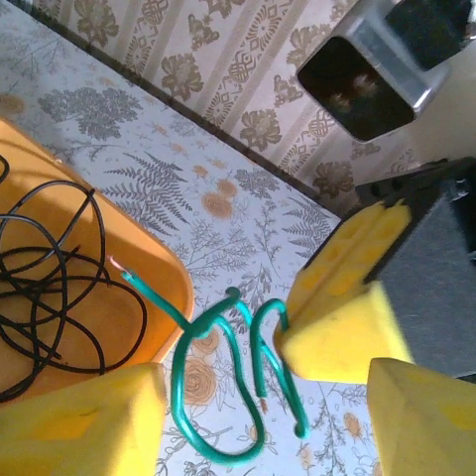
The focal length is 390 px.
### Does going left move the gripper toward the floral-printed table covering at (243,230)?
Yes.

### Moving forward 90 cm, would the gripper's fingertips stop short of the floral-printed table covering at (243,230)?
No.

